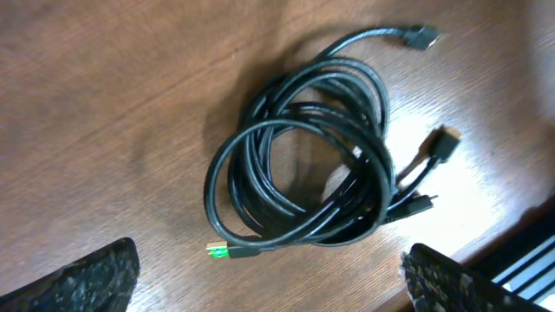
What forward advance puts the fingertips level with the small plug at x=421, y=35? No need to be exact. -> Roughly 13 cm.
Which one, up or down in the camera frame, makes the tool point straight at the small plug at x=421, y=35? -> Move up in the image.
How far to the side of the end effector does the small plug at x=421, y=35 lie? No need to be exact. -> 9 cm right, approximately.
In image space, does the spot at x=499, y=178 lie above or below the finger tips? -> The spot at x=499, y=178 appears above the finger tips in the photo.
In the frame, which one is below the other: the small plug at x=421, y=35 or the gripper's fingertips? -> In the frame, the gripper's fingertips are below the small plug at x=421, y=35.
